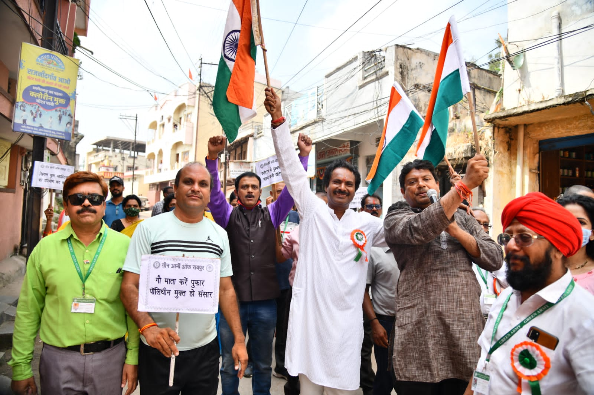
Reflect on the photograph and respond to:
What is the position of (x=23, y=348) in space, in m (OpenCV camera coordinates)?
(-1.57, 0.86, 2.08)

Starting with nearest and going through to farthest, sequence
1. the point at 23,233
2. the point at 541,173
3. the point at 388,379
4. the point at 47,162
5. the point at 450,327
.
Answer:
the point at 450,327 → the point at 388,379 → the point at 47,162 → the point at 541,173 → the point at 23,233

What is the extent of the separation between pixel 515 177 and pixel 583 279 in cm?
746

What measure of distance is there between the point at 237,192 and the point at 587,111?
7513 mm

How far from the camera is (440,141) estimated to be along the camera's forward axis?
293 centimetres

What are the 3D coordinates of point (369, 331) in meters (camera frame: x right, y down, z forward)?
(0.71, 1.31, 3.56)

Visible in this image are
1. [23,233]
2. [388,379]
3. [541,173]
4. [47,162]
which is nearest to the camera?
[388,379]

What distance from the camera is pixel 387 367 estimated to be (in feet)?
9.72

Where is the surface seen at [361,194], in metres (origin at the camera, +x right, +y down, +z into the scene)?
(1.10, -0.05, 6.20)

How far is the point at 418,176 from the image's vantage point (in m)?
2.47

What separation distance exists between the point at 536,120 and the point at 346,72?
736 cm

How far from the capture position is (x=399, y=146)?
343 centimetres

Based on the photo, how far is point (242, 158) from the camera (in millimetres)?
27188

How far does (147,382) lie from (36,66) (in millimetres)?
5762

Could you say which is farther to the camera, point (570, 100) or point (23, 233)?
point (23, 233)

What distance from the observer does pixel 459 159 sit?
9773 millimetres

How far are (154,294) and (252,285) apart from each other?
123cm

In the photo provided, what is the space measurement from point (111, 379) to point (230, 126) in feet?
6.79

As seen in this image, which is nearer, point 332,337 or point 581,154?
point 332,337

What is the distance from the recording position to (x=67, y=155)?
1589 cm

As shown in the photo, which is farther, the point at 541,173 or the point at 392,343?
the point at 541,173

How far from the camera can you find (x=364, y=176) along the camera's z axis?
1465 centimetres

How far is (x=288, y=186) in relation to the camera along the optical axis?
105 inches
